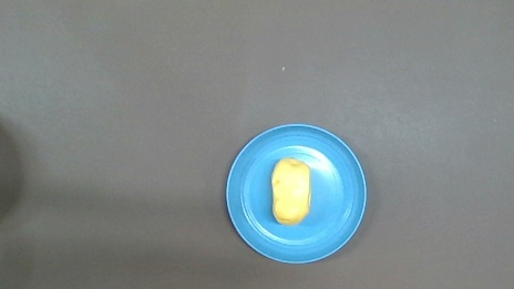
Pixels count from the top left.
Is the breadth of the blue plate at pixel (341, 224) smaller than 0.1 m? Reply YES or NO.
NO

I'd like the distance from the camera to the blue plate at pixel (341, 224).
0.617 m

